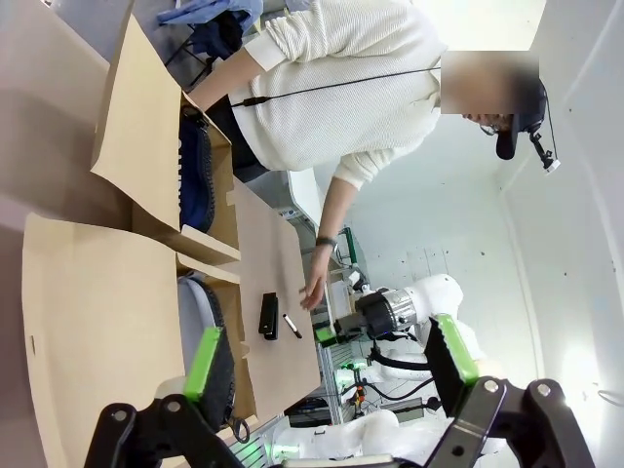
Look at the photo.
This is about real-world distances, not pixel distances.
What is the direct line distance between pixel 380,98 and pixel 324,434? Round it. Answer: About 38 inches.
Is pixel 40,417 farther from the camera than pixel 97,322, or is it the other way around? Answer: Pixel 97,322.
Does pixel 56,342 appear closer to the camera than pixel 527,20 in this picture? Reply YES or NO. Answer: YES.
